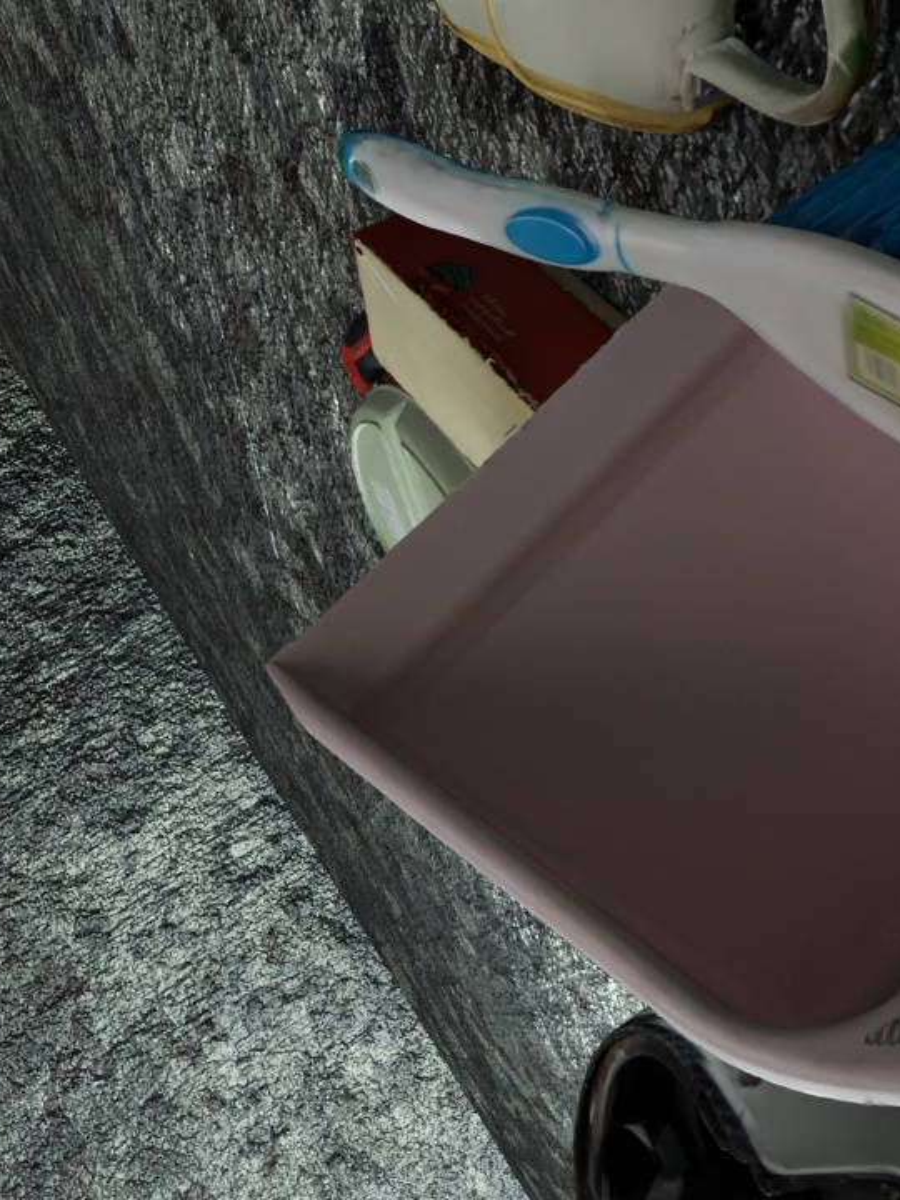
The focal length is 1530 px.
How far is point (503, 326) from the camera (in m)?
0.647
